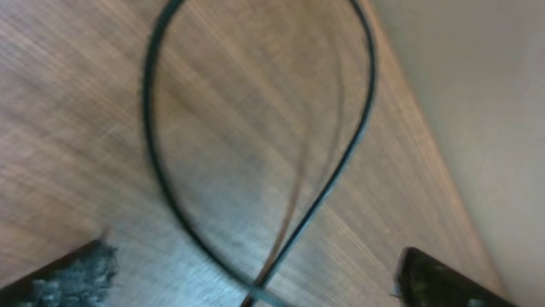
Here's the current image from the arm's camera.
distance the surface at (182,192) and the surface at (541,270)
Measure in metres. approximately 0.419 metres
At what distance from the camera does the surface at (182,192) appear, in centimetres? approximately 12.5 centimetres
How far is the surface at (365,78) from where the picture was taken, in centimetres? approximately 18.6 centimetres
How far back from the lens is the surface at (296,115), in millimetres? approximately 157 millimetres
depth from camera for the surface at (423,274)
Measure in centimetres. approximately 8.5 centimetres
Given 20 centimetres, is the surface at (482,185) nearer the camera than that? no
